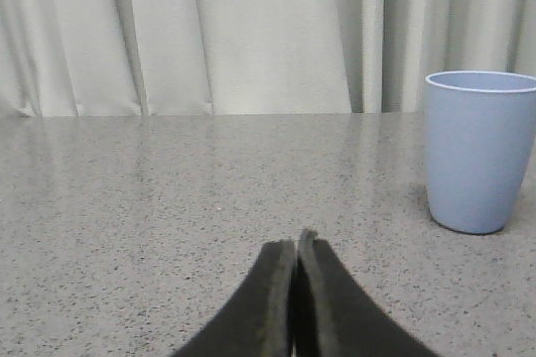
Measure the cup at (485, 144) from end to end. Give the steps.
Real size: about 12.1 cm
Opposite edges: (485, 72), (485, 233)
Apparent size = 233 - 72 = 161 px
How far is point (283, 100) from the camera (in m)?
0.69
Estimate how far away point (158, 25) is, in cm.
63.4
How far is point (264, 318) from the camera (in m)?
0.08
